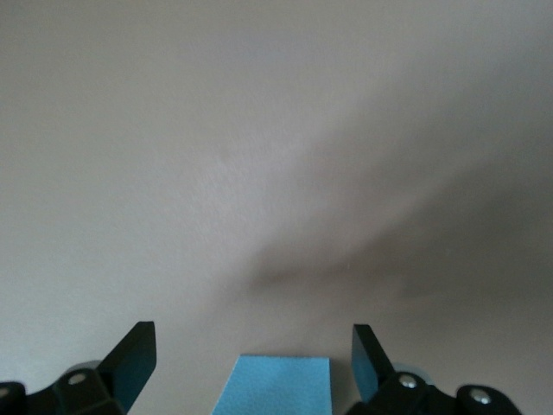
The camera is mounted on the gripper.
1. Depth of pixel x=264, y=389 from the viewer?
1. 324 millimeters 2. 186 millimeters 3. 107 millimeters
2
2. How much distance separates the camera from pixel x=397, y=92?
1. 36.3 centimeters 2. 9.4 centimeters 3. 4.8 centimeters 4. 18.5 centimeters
4
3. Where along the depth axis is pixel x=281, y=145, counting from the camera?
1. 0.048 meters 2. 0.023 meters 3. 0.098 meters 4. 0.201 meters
4
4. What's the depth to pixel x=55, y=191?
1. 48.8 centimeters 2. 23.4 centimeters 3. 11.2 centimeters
2
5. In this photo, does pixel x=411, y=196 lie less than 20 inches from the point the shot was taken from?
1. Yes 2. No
1
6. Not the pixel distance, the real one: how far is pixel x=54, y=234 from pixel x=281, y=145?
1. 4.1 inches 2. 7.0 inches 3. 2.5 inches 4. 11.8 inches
2
